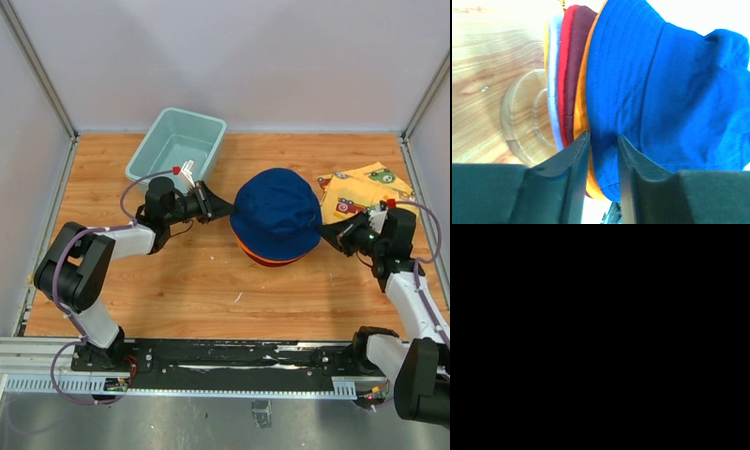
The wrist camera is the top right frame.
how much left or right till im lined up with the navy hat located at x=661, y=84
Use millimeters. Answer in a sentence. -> The side offset from the fingertips to the navy hat located at x=661, y=84 works out to 46 mm to the right.
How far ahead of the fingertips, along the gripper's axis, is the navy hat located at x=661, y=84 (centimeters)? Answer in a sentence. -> The along-axis distance from the fingertips to the navy hat located at x=661, y=84 works out to 2.9 cm.
